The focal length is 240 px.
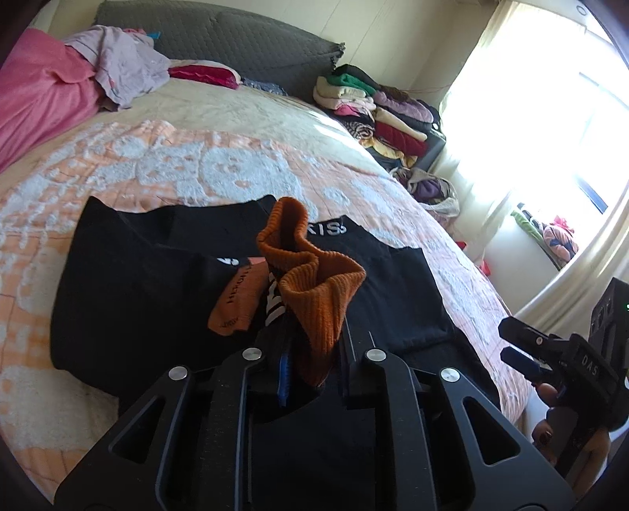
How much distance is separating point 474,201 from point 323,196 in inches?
59.89

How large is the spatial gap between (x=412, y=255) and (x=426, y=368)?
0.188m

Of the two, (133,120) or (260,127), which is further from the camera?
(260,127)

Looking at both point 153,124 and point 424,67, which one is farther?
point 424,67

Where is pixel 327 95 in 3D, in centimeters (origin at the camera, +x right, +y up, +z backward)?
(9.9, 115.9, -155.0)

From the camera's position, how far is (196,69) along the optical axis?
1.001 metres

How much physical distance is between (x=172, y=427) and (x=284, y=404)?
0.115 ft

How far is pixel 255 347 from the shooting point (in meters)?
0.085

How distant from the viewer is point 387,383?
0.204 feet

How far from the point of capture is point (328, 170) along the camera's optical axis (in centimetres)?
59.5

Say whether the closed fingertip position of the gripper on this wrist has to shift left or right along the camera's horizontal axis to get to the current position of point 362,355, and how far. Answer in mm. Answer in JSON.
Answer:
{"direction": "right", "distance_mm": 17}

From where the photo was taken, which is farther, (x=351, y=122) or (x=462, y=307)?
(x=351, y=122)

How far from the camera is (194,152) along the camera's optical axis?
0.378 metres

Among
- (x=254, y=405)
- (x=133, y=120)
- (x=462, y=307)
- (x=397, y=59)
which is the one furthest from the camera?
(x=397, y=59)

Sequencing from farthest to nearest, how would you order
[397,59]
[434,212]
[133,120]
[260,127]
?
1. [397,59]
2. [434,212]
3. [260,127]
4. [133,120]

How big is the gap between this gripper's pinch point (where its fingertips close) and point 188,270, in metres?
0.115

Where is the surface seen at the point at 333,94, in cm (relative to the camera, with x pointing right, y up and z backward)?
(13.8, 112.3, -148.9)

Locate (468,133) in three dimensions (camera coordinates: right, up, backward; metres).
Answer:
(1.227, 0.936, -1.479)

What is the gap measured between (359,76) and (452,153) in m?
0.962

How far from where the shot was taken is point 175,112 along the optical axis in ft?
1.717

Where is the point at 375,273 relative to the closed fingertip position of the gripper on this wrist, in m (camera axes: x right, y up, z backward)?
(0.082, 0.004, -0.186)

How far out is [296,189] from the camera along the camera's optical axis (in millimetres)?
425

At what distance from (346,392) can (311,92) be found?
2.132 m

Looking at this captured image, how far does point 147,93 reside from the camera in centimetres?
58.4

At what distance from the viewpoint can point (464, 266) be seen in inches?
20.33

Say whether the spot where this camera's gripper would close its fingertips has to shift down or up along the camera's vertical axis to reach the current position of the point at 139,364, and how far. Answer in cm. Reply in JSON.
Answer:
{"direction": "down", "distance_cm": 4.0}

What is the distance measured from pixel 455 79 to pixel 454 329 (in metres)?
2.263
